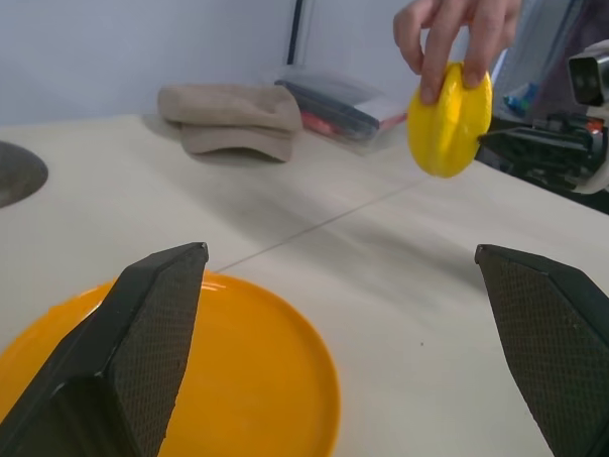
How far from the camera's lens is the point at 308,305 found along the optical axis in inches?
13.02

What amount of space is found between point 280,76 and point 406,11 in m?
0.47

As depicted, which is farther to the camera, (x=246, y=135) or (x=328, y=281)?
(x=246, y=135)

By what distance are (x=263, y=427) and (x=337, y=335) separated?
97mm

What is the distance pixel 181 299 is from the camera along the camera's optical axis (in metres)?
0.09

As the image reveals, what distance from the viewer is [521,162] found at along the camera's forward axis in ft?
1.02

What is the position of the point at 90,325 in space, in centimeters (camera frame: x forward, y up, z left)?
(6.4, -1.6, 3.4)

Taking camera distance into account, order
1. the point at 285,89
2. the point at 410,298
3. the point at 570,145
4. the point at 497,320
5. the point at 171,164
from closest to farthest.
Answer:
the point at 497,320 < the point at 570,145 < the point at 410,298 < the point at 171,164 < the point at 285,89

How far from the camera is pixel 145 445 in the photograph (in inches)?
2.62

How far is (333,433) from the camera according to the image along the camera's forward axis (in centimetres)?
21.9

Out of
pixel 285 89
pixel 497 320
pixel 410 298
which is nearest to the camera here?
pixel 497 320

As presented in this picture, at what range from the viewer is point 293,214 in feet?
1.50

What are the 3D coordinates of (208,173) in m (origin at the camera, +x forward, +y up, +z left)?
(0.506, 0.070, 0.121)

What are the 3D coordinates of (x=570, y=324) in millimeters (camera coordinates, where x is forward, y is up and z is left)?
(67, -16, -45)

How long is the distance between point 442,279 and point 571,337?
1.116 feet

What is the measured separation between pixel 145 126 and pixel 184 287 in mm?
576

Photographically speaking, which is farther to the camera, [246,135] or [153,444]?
[246,135]

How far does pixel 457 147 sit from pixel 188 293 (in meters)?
0.28

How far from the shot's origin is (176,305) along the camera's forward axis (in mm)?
81

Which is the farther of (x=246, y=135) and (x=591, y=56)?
(x=246, y=135)

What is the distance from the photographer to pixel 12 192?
38.7cm

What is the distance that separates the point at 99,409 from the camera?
5.7cm

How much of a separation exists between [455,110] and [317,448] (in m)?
0.25
